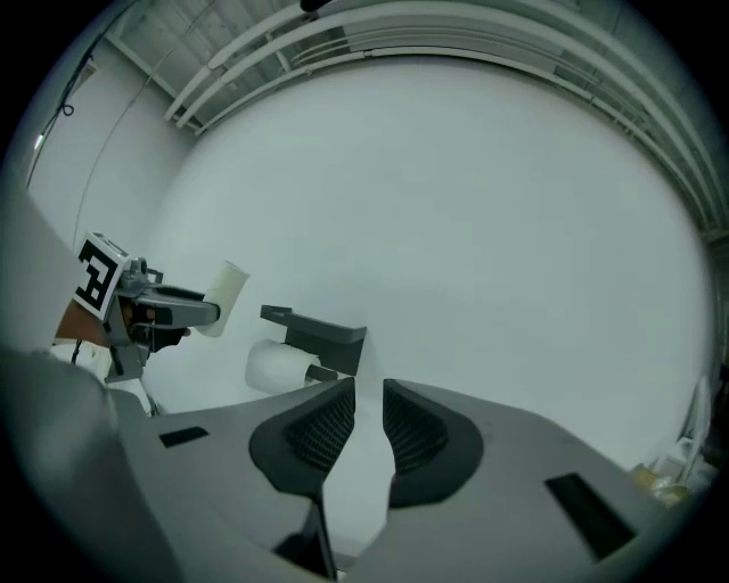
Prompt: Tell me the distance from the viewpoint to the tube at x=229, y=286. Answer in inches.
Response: approximately 7.2 inches

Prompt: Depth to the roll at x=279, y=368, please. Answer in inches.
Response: approximately 9.5 inches

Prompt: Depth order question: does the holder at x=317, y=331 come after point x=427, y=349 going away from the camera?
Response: no

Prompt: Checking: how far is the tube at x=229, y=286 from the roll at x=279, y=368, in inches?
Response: approximately 5.7 inches

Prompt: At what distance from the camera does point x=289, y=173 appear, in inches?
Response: approximately 17.7 inches

